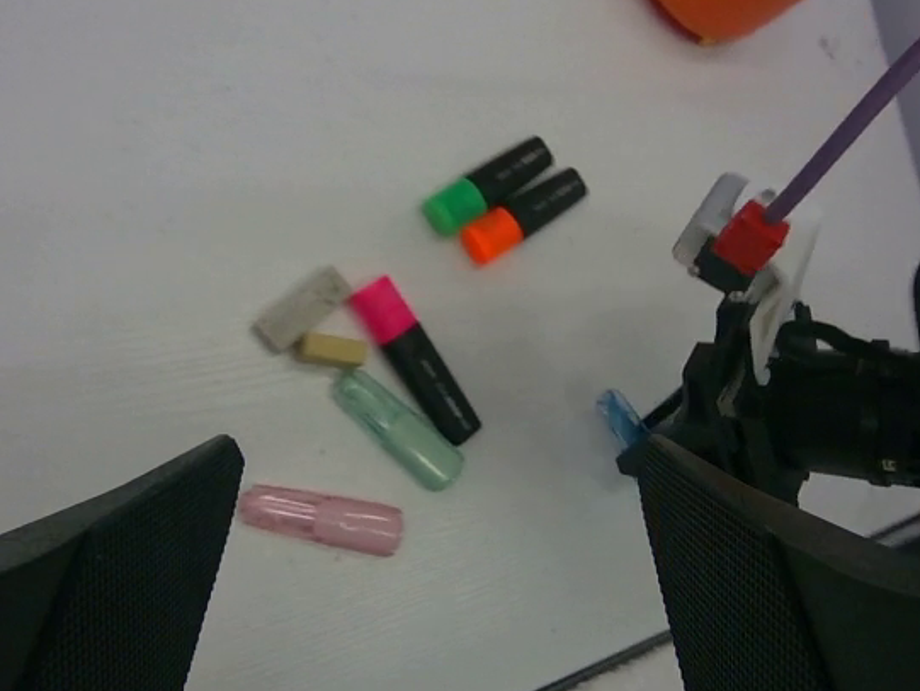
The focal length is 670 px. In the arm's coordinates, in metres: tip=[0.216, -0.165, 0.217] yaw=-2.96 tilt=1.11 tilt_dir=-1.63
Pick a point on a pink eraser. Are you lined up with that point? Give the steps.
Pink eraser: at (320, 519)
Going straight down, the gripper lands at: (262, 499)
Error right in the picture ≈ 0.030 m
Error up in the picture ≈ -0.010 m
Picture right, in the arm's axes = (cos(yaw), sin(yaw)) = (cos(-2.96), sin(-2.96)) = (-0.984, -0.181)
Picture up, in the arm's axes = (-sin(yaw), cos(yaw)) = (0.181, -0.984)
Move = error right * picture right + error up * picture up = 0.030 * (-0.984, -0.181) + (-0.010) * (0.181, -0.984) = (-0.031, 0.004) m
Goal = tip + move = (0.216, -0.165) + (-0.031, 0.004) = (0.185, -0.161) m
Length of the move = sqrt((-0.031)^2 + 0.004^2) = 0.031 m
Lined up (within 0.02 m)? 0.031 >= 0.02, so no
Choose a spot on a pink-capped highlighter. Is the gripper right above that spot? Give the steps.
Pink-capped highlighter: at (415, 359)
Going straight down, the gripper lands at: (262, 499)
Error right in the picture ≈ 0.077 m
Error up in the picture ≈ 0.077 m
Picture right, in the arm's axes = (cos(yaw), sin(yaw)) = (cos(-2.96), sin(-2.96)) = (-0.984, -0.181)
Picture up, in the arm's axes = (-sin(yaw), cos(yaw)) = (0.181, -0.984)
Move = error right * picture right + error up * picture up = 0.077 * (-0.984, -0.181) + 0.077 * (0.181, -0.984) = (-0.062, -0.090) m
Goal = tip + move = (0.216, -0.165) + (-0.062, -0.090) = (0.154, -0.255) m
Length of the move = sqrt((-0.062)^2 + (-0.090)^2) = 0.109 m
Lined up (within 0.02 m)? 0.109 >= 0.02, so no
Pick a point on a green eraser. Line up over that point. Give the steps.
Green eraser: at (398, 431)
Going straight down, the gripper lands at: (262, 499)
Error right in the picture ≈ 0.070 m
Error up in the picture ≈ 0.038 m
Picture right, in the arm's axes = (cos(yaw), sin(yaw)) = (cos(-2.96), sin(-2.96)) = (-0.984, -0.181)
Picture up, in the arm's axes = (-sin(yaw), cos(yaw)) = (0.181, -0.984)
Move = error right * picture right + error up * picture up = 0.070 * (-0.984, -0.181) + 0.038 * (0.181, -0.984) = (-0.062, -0.050) m
Goal = tip + move = (0.216, -0.165) + (-0.062, -0.050) = (0.154, -0.215) m
Length of the move = sqrt((-0.062)^2 + (-0.050)^2) = 0.080 m
Lined up to begin with (within 0.02 m)? 0.080 >= 0.02, so no
